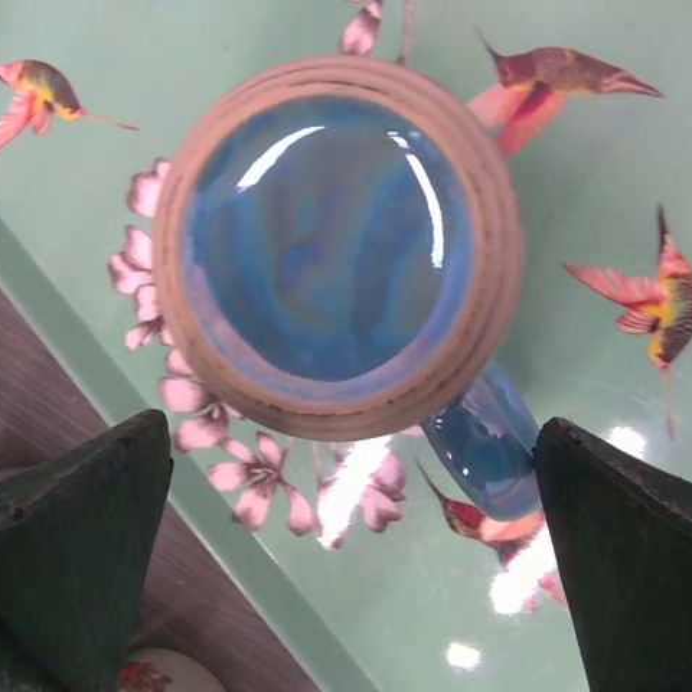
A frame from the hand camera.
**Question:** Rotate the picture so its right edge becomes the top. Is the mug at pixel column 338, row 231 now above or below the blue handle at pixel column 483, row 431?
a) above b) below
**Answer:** b)

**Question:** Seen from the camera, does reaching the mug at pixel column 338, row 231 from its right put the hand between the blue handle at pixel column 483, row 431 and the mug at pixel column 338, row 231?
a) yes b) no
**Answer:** a)

